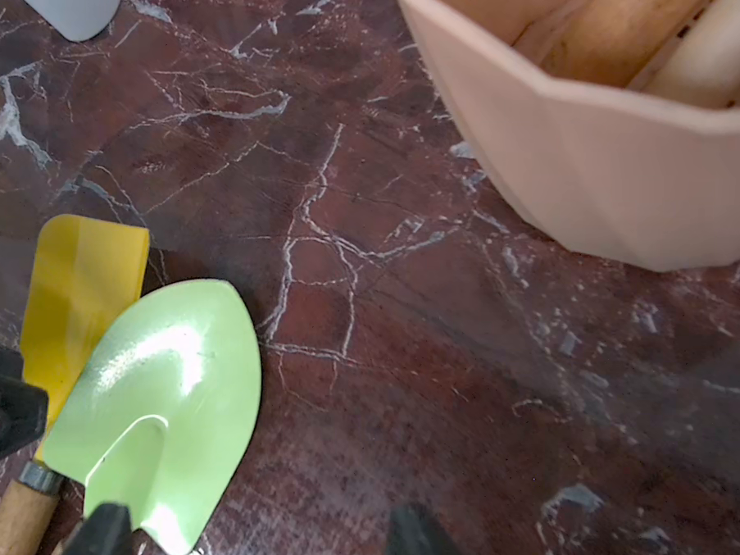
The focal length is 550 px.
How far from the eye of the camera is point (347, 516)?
0.204 m

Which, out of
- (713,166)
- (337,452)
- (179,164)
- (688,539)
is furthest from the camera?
(179,164)

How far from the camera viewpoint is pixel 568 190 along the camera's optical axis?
13.6 cm

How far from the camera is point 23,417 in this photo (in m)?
0.170

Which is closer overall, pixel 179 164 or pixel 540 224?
pixel 540 224

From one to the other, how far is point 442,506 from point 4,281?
24.0 centimetres

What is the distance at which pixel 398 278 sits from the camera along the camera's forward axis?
22.1cm

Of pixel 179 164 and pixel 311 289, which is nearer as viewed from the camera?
pixel 311 289

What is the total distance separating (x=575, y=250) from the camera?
20.3cm

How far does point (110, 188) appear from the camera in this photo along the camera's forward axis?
0.267 metres

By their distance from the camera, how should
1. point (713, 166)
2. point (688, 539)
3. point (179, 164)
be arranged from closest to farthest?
point (713, 166) → point (688, 539) → point (179, 164)

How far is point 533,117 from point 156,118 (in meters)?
0.224

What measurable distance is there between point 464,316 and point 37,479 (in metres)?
0.183

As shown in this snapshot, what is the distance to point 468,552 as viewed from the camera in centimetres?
19.4

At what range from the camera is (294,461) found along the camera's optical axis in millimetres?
212

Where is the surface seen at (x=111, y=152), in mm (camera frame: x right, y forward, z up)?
(-140, 273, 63)

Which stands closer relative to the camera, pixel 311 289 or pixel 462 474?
pixel 462 474

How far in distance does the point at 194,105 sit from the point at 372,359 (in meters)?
0.151

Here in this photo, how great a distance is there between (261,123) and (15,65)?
198 millimetres

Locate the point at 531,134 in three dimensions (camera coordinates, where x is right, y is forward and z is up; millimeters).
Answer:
(30, 115, 27)

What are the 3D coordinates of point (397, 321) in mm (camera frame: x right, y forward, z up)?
(8, 217, -14)

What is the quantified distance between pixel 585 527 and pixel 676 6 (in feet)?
0.452

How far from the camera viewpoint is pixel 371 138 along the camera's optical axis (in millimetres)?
238
